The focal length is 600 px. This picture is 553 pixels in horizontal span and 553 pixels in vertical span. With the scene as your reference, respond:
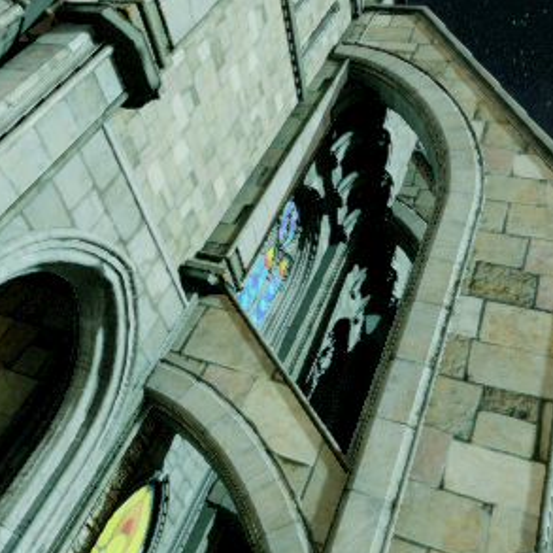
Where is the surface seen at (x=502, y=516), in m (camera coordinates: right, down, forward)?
(2.39, 2.49, 6.45)

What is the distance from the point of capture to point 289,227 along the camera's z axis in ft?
44.8

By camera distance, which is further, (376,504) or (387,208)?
(387,208)

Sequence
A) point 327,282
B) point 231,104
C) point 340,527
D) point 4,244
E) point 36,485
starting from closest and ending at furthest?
point 4,244, point 340,527, point 36,485, point 231,104, point 327,282

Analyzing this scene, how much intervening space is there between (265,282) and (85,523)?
6617 millimetres

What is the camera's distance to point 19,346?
10.1m

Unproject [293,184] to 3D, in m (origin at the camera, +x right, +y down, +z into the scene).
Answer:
(0.34, -1.80, 11.46)

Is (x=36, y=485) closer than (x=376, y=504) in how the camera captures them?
No

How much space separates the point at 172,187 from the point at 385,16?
26.9 feet

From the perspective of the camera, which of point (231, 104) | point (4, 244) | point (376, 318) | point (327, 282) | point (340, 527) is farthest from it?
point (376, 318)

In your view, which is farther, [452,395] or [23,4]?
[452,395]

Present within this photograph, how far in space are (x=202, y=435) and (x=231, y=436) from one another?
0.39 m

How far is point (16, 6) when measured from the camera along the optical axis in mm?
5721

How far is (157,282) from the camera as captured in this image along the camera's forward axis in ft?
26.9

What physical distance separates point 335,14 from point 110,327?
29.7 ft

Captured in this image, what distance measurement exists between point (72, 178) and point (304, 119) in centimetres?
635

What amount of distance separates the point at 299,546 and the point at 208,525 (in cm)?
517

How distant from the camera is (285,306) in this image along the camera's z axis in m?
13.8

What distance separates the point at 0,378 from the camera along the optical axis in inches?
385

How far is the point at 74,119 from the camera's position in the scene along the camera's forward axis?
590 cm

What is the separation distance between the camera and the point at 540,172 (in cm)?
962

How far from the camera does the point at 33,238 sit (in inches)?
232

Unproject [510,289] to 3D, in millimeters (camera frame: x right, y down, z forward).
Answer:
(3235, 158, 8260)
